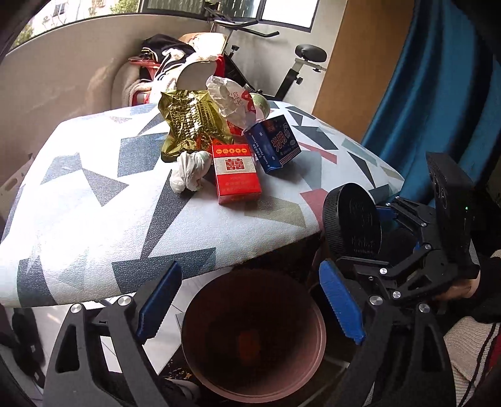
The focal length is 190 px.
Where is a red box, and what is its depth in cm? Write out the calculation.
Position in the image: (237, 181)
Endpoints: (215, 174), (255, 170)
Span in pixels = √((255 − 215)² + (174 − 170)²) = 40 px
True span ≈ 5.5 cm
Depth = focal length × true span / span in pixels = 190 × 5.5 / 40 = 26.1 cm
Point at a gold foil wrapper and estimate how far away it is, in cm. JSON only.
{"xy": [197, 125], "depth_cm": 27.4}
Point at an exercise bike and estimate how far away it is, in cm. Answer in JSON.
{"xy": [310, 54], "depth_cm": 82.4}
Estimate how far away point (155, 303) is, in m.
0.08
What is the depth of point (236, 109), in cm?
28.7
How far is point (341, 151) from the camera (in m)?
0.47
